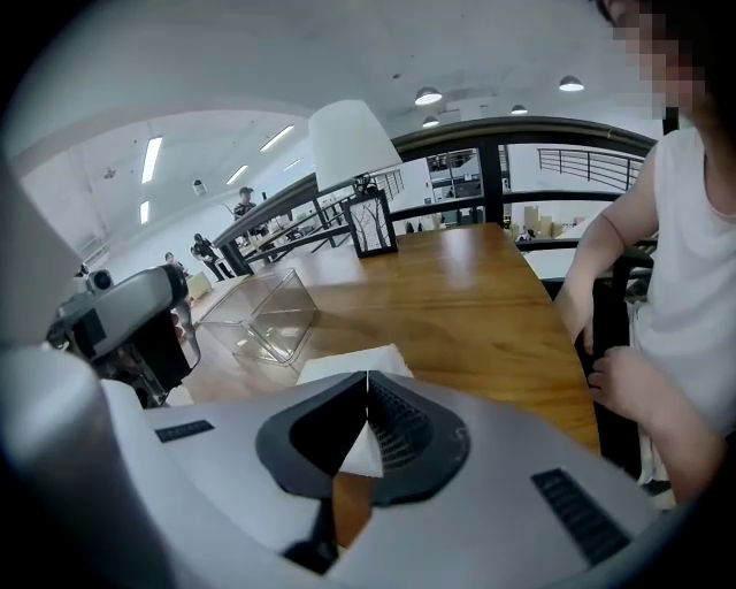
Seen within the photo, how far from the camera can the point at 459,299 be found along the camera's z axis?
226 millimetres

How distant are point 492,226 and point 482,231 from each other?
2.02 inches

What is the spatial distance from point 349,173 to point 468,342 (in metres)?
0.345

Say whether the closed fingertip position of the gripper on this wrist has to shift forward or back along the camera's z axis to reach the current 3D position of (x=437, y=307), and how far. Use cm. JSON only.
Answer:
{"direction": "forward", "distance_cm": 12.3}

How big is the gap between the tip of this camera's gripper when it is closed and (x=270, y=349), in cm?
18.1

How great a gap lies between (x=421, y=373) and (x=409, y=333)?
57 millimetres

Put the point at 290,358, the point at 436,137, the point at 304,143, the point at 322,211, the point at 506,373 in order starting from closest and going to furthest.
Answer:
the point at 506,373, the point at 290,358, the point at 436,137, the point at 322,211, the point at 304,143

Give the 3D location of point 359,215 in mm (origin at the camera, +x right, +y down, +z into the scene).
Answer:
(-21, -184, 402)

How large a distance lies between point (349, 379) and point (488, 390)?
0.420 feet

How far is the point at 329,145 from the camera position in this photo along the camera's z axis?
11.44 inches

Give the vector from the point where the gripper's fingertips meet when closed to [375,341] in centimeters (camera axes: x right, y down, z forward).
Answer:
(1.6, 1.1, 11.3)

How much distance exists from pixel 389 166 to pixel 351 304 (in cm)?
28.2

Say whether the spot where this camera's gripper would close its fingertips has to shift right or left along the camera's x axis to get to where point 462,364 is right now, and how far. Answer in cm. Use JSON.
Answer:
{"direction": "right", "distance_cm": 10.2}

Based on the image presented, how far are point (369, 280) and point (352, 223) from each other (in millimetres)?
166

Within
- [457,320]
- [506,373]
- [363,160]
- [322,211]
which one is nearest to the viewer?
[506,373]

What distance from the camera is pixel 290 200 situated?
608 millimetres

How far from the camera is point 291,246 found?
0.792m

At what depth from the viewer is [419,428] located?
0.200ft

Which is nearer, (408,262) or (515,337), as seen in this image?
(515,337)

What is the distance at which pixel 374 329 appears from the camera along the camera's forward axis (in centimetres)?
23.6

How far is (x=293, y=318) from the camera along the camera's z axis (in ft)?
0.877

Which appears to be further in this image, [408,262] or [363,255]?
[363,255]

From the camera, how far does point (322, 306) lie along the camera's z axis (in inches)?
12.90

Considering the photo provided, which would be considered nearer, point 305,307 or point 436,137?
point 305,307

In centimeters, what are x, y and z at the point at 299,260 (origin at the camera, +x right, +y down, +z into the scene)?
(-26.8, -12.1, 64.8)

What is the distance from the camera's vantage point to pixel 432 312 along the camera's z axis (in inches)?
8.89

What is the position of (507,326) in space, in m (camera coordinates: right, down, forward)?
(0.160, 0.040, 0.167)
